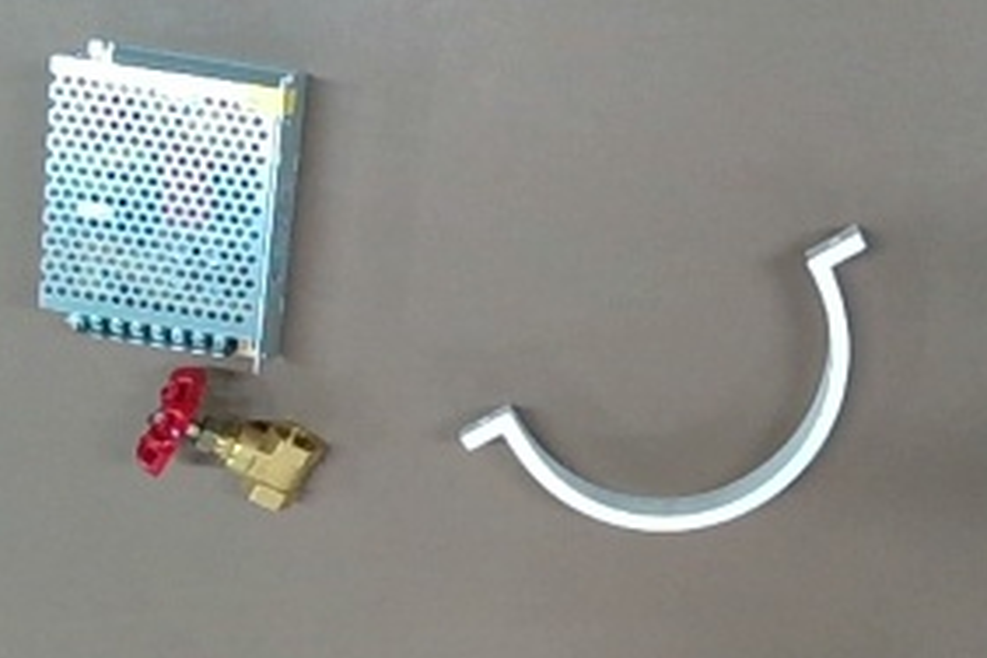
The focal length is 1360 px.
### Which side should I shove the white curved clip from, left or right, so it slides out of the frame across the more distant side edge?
right

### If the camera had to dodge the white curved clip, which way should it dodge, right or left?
left

